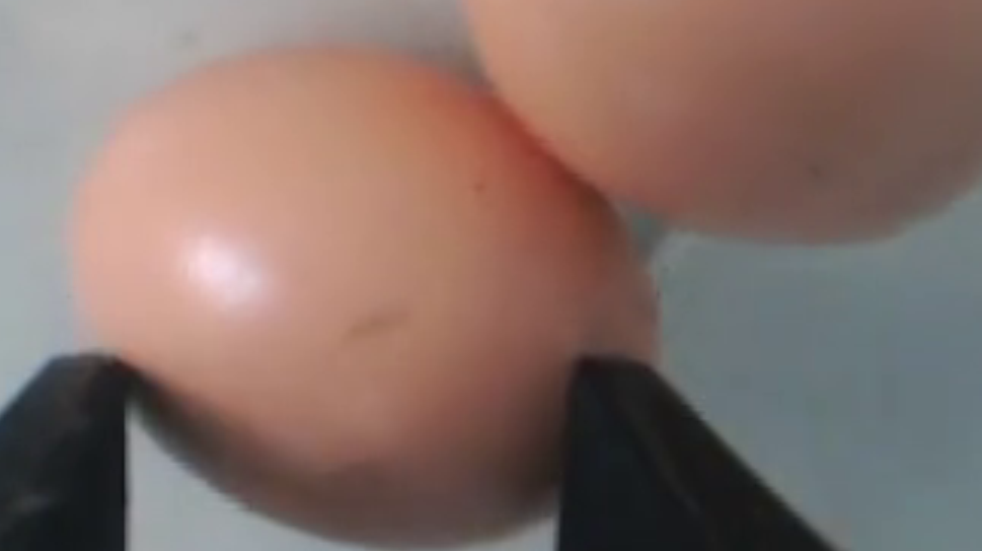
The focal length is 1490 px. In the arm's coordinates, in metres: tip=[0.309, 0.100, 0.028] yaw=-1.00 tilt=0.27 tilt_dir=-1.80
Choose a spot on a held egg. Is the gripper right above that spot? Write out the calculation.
Held egg: pixel (342, 281)
Where the gripper would land: (354, 463)
Error right in the image ≈ -0.001 m
Error up in the image ≈ 0.017 m
Image right, in the arm's axes = (cos(yaw), sin(yaw)) = (cos(-1.00), sin(-1.00)) = (0.540, -0.841)
Image up, in the arm's axes = (-sin(yaw), cos(yaw)) = (0.841, 0.540)
Move = error right × image right + error up × image up = -0.001 × (0.540, -0.841) + 0.017 × (0.841, 0.540) = (0.014, 0.010) m
Goal = tip + move = (0.309, 0.100) + (0.014, 0.010) = (0.323, 0.110) m
Distance to move = √(0.014² + 0.010²) = 0.017 m
Lined up (within 0.02 m)? 0.017 < 0.02, so yes
